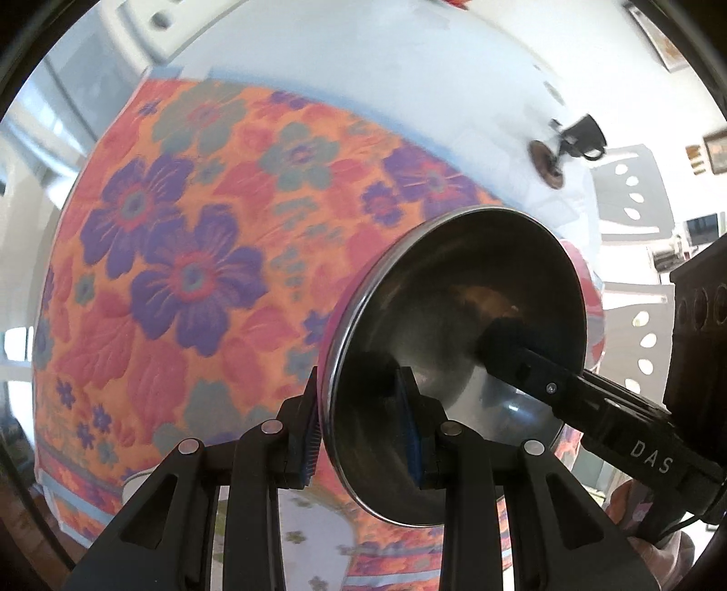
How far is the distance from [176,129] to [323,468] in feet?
1.083

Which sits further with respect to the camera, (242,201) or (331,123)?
(331,123)

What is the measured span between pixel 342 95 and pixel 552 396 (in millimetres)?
319

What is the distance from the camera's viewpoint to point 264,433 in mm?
73

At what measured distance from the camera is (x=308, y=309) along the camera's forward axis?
0.684 ft

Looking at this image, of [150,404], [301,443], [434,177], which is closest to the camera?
[301,443]

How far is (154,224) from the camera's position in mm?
172

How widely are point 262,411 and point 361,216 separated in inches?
6.92

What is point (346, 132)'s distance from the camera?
0.232 meters

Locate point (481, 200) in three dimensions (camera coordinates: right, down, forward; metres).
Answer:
(0.133, -0.116, 0.276)

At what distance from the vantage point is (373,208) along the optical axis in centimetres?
23.2

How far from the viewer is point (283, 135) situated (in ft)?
0.694

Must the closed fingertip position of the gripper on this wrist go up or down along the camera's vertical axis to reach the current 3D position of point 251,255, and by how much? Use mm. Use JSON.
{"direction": "up", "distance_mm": 72}

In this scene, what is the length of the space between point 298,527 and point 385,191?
315 millimetres

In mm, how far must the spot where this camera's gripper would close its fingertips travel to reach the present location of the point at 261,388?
101

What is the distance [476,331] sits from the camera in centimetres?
12.7

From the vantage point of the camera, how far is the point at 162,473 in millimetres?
50

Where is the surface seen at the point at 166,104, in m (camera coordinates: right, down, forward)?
(-0.198, -0.202, 0.173)

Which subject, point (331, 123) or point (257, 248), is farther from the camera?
point (331, 123)

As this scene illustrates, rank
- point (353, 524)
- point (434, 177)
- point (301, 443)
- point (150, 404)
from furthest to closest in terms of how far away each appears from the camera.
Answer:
point (434, 177), point (353, 524), point (150, 404), point (301, 443)

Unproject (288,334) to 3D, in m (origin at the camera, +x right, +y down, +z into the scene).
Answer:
(-0.055, 0.022, 0.202)

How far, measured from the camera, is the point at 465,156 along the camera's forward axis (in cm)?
28.1

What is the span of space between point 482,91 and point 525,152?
0.123 metres

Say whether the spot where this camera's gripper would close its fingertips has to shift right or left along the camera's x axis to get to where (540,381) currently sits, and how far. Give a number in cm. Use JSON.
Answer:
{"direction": "right", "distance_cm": 8.4}

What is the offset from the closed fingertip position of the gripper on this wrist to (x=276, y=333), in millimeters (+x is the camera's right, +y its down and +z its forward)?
(-63, -13, 69)

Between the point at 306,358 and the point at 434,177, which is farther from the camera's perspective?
the point at 434,177

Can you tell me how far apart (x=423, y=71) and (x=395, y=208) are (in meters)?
0.253
